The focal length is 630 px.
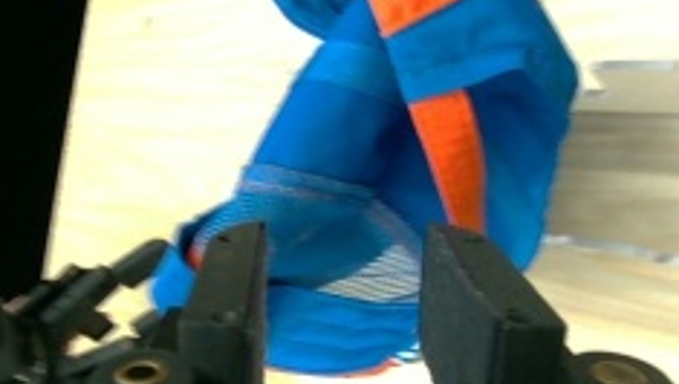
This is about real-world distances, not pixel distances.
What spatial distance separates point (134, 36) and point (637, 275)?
44.1 centimetres

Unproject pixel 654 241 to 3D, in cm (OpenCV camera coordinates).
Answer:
(13.2, 2.1, 27.4)

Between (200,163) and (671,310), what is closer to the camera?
(671,310)

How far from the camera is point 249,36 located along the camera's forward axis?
0.450 metres

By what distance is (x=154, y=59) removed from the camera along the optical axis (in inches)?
20.39

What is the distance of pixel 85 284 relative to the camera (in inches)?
14.79

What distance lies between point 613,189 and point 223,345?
10.04 inches

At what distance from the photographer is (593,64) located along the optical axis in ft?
0.902

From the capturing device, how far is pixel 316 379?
0.372m

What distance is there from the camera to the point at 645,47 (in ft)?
0.950

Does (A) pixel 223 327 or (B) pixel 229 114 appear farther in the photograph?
(B) pixel 229 114

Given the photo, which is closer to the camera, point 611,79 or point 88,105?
point 611,79

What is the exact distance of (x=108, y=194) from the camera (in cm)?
53.3

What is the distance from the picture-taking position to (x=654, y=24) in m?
0.289

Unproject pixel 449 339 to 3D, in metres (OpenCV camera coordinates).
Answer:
(0.015, 0.021, 0.089)

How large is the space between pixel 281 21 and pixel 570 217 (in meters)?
0.237

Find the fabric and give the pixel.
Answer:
(403, 148)

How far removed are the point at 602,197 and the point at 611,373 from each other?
0.768 ft
